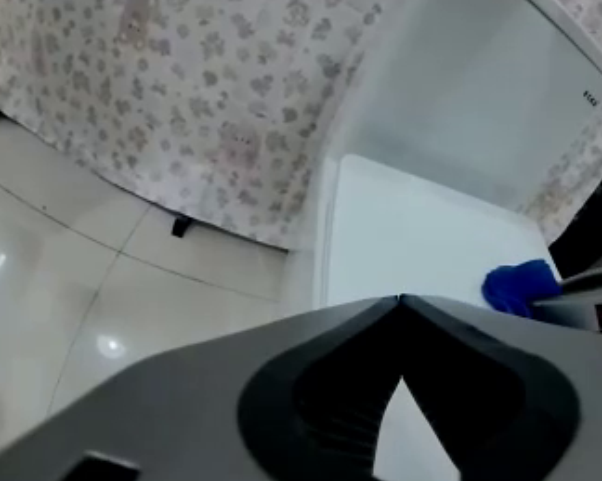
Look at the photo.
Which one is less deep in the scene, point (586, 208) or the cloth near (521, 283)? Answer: The cloth near (521, 283).
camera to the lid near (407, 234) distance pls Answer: 27.0 cm.
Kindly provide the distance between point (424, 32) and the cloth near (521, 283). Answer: 28.9 cm.
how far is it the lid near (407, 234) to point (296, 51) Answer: 40.4 cm.
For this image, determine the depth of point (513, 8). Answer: 16.6 cm.
